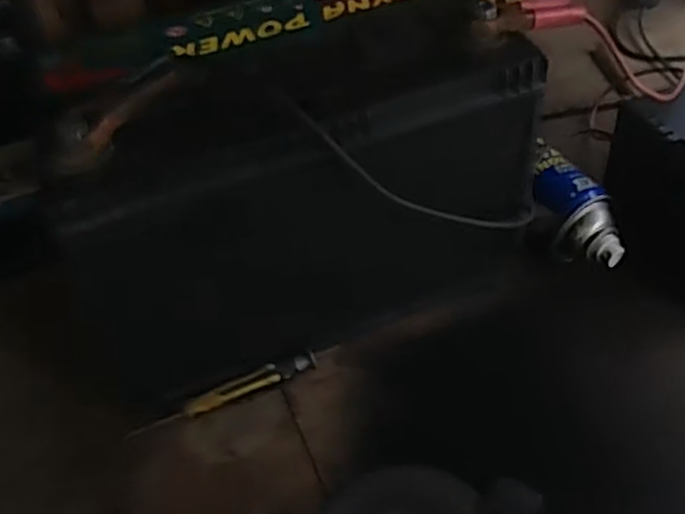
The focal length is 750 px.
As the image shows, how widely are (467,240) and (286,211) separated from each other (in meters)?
0.140

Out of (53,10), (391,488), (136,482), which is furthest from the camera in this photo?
(53,10)

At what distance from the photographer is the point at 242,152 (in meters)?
0.490

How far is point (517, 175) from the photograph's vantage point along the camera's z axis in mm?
500

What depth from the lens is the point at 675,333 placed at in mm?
551

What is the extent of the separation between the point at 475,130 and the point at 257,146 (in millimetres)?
141

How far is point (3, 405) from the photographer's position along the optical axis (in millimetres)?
568

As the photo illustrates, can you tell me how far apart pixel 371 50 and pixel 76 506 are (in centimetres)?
34.9

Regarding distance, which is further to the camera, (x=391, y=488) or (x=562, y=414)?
(x=562, y=414)

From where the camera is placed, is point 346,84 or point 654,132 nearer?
point 346,84

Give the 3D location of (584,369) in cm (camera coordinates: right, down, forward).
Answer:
(17.9, 8.3, 55.1)

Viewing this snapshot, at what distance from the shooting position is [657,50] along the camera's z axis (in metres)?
0.786

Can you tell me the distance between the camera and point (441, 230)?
56.3cm

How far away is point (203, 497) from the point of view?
0.492 meters

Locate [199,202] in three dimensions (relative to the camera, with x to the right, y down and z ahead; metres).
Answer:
(-0.094, -0.036, 0.495)

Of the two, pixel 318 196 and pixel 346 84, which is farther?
pixel 318 196

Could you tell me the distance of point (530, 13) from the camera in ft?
1.510

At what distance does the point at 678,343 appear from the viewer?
54.8 centimetres

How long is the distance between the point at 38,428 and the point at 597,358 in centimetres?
41.1

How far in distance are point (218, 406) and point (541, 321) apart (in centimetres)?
24.5

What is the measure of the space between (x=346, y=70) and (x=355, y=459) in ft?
0.837

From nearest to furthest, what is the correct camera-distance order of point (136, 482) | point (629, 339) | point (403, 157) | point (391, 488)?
point (391, 488) → point (403, 157) → point (136, 482) → point (629, 339)

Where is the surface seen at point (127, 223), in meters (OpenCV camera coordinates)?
(-0.134, -0.021, 0.473)
